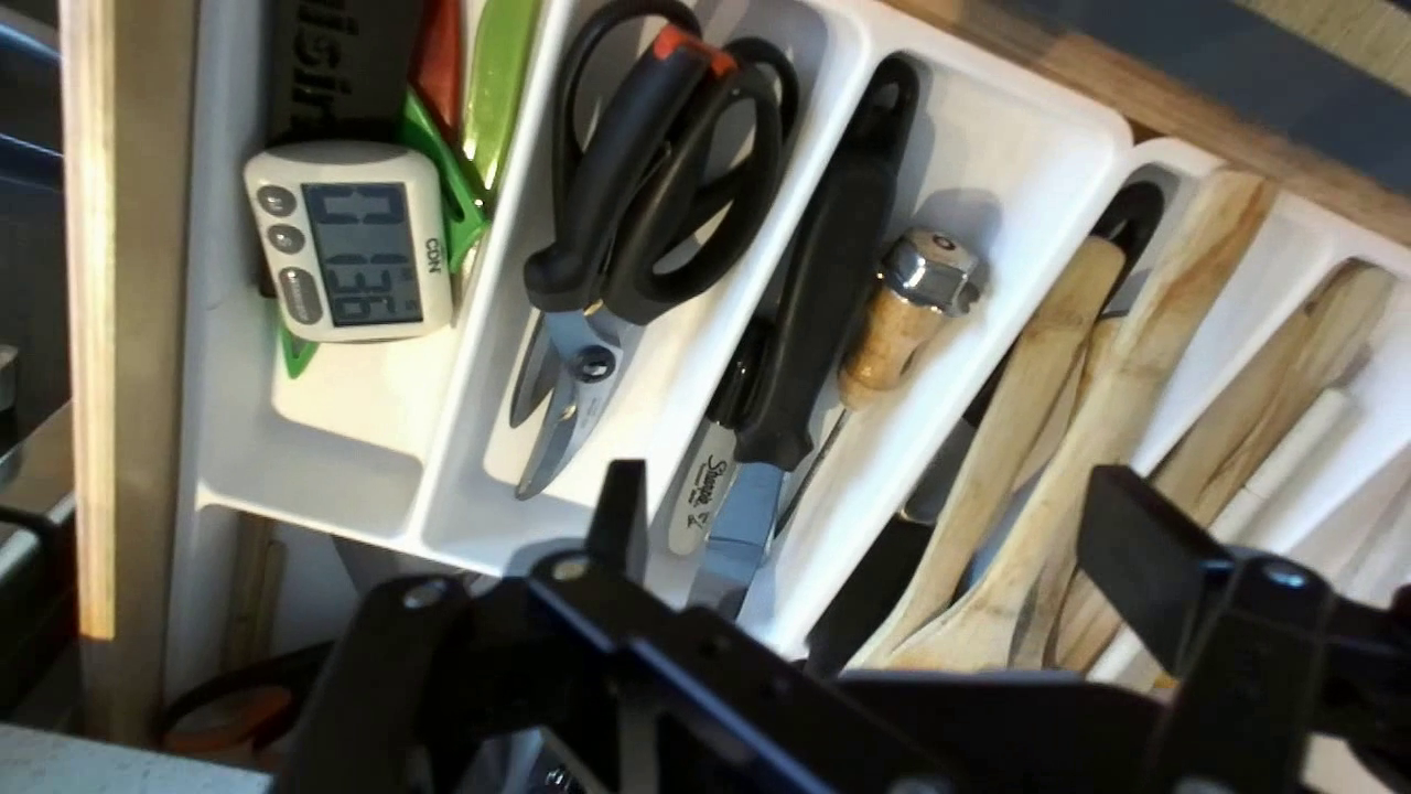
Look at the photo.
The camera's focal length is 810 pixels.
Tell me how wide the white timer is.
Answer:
0.063 m
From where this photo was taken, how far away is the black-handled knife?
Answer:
0.303 m
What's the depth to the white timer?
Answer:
0.298 m
